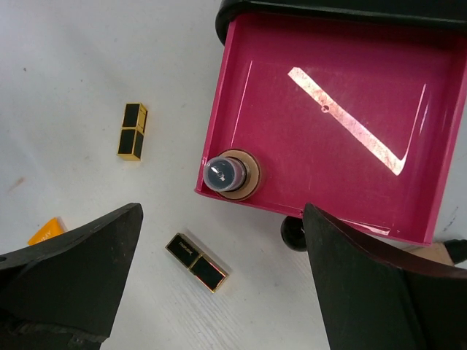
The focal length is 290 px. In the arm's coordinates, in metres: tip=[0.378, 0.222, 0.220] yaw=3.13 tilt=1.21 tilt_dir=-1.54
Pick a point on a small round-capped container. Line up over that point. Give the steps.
Small round-capped container: pixel (232, 173)
Where the gripper would land: (247, 246)
Error right in the image ≈ 0.006 m, after correcting for the viewing angle (in raw pixels, the point is left of the landing spot)
Error up in the image ≈ 0.020 m
Image right, in the arm's axes = (cos(yaw), sin(yaw)) = (cos(3.13), sin(3.13)) = (-1.000, 0.012)
Image up, in the arm's axes = (-sin(yaw), cos(yaw)) = (-0.012, -1.000)
Move = error right × image right + error up × image up = 0.006 × (-1.000, 0.012) + 0.020 × (-0.012, -1.000) = (-0.006, -0.020) m
New position = tip + move = (0.378, 0.222) + (-0.006, -0.020) = (0.372, 0.202) m
Distance to move = √((-0.006)² + (-0.020)²) = 0.021 m
Lined up before the move (within 0.02 m)? 0.021 ≥ 0.02, so no
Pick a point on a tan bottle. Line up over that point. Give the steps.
Tan bottle: pixel (438, 255)
Where the gripper would land: (247, 246)
Error right in the image ≈ 0.188 m
Error up in the image ≈ -0.013 m
Image right, in the arm's axes = (cos(yaw), sin(yaw)) = (cos(3.13), sin(3.13)) = (-1.000, 0.012)
Image up, in the arm's axes = (-sin(yaw), cos(yaw)) = (-0.012, -1.000)
Move = error right × image right + error up × image up = 0.188 × (-1.000, 0.012) + (-0.013) × (-0.012, -1.000) = (-0.188, 0.015) m
New position = tip + move = (0.378, 0.222) + (-0.188, 0.015) = (0.190, 0.237) m
Distance to move = √((-0.188)² + 0.015²) = 0.189 m
Lined up before the move (within 0.02 m)? 0.189 ≥ 0.02, so no
